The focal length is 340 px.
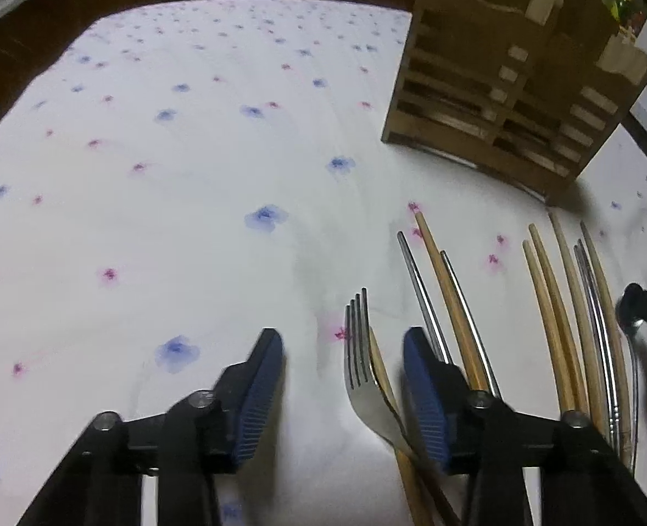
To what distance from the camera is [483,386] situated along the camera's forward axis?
0.137m

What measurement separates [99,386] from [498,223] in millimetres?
233

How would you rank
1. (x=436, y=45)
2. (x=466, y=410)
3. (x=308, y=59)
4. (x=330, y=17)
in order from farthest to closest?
(x=330, y=17) → (x=308, y=59) → (x=436, y=45) → (x=466, y=410)

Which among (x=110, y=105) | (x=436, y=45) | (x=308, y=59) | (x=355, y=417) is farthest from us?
(x=308, y=59)

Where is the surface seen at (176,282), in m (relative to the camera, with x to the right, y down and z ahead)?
(-0.068, 0.009, 0.146)

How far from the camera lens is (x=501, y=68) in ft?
0.484

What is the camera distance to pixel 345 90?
0.804ft

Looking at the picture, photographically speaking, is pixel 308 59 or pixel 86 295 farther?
pixel 308 59

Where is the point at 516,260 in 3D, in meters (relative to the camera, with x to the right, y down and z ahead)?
(0.113, 0.000, 0.177)

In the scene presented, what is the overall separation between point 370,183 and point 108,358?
0.166 m

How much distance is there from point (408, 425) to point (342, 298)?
64mm

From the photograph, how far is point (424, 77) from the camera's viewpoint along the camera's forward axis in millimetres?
170

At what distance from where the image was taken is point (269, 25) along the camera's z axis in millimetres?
309

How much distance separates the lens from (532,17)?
0.114m

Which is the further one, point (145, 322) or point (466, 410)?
point (145, 322)

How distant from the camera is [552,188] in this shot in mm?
199

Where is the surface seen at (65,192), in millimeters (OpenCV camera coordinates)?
(-161, -41, 163)

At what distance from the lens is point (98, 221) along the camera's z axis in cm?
15.7

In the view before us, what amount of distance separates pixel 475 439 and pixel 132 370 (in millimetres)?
130

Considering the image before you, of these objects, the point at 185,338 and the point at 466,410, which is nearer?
the point at 466,410

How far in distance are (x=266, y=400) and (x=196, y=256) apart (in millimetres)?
81

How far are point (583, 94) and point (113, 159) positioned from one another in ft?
0.954

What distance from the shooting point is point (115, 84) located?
0.737 ft
